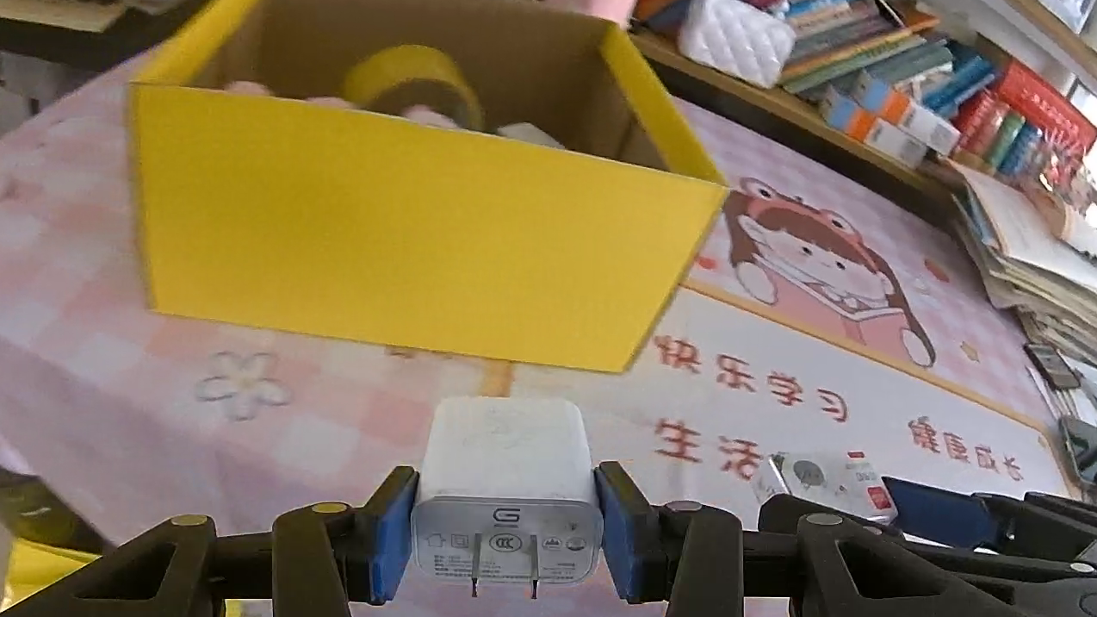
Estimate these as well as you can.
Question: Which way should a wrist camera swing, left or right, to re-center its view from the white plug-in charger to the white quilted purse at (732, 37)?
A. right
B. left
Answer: A

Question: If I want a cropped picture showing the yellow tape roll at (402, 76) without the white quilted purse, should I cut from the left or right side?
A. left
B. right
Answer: B

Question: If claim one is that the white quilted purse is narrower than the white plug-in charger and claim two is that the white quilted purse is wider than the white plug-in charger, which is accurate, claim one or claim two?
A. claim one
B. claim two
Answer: B

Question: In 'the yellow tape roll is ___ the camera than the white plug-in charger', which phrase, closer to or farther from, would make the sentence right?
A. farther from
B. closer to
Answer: A

